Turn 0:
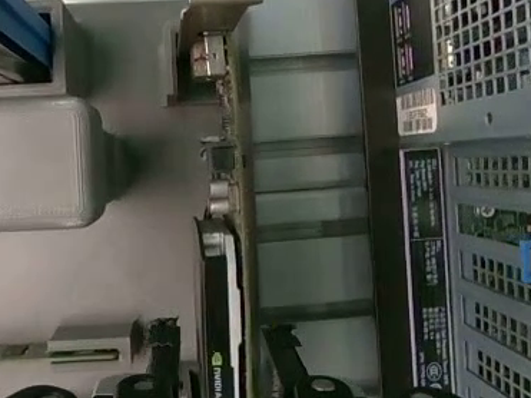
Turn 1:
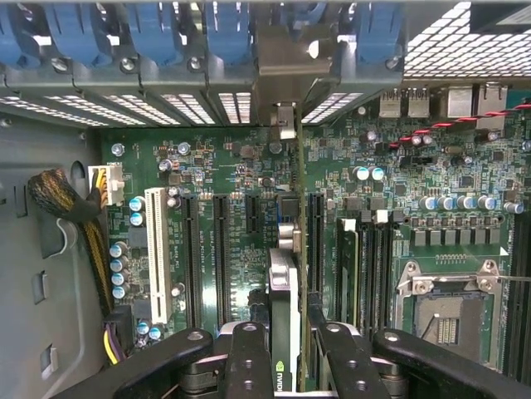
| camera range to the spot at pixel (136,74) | 0.10 metres |
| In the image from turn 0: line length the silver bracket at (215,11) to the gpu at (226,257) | 0.08 metres |
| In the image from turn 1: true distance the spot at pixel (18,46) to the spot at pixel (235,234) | 0.15 metres |
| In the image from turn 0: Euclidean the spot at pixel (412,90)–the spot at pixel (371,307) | 0.10 metres |
